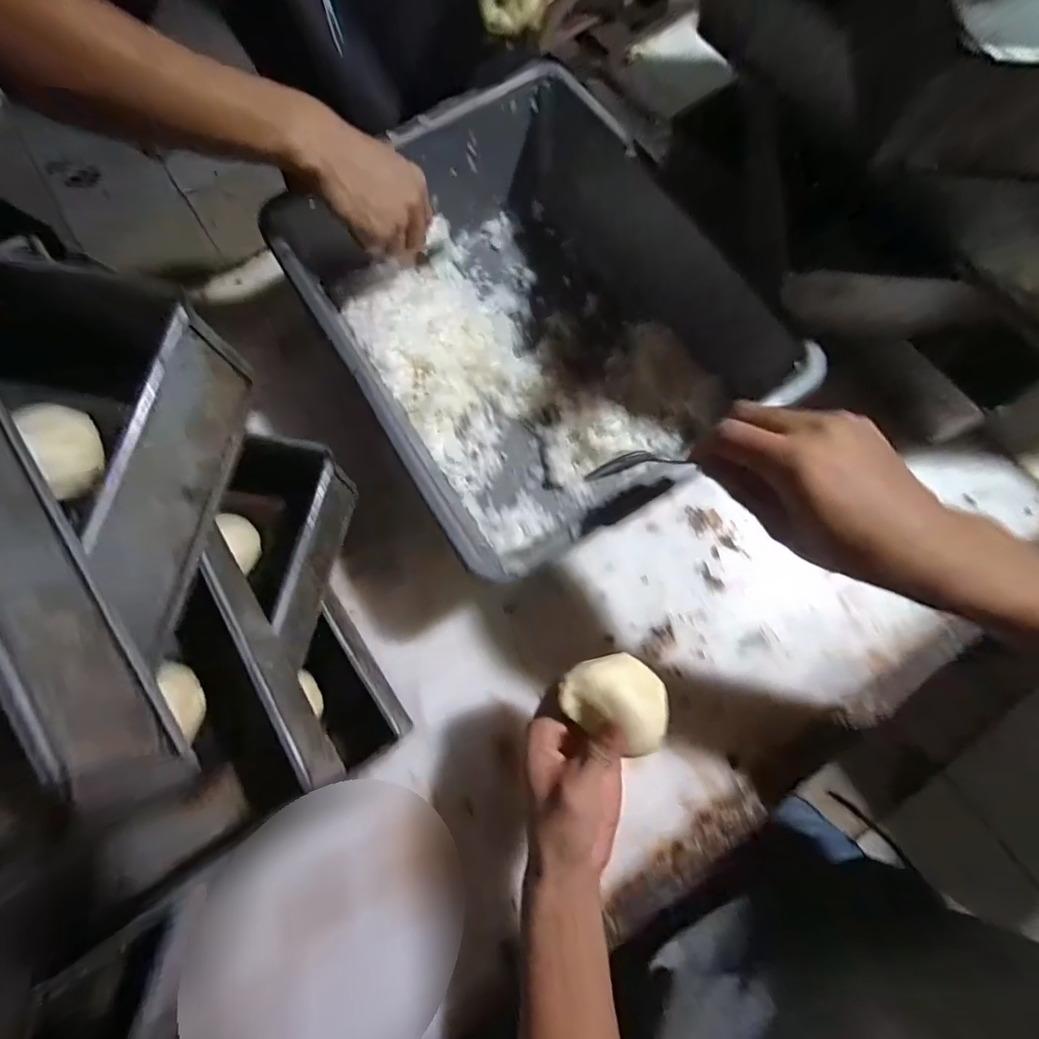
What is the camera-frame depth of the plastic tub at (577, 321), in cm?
45.3
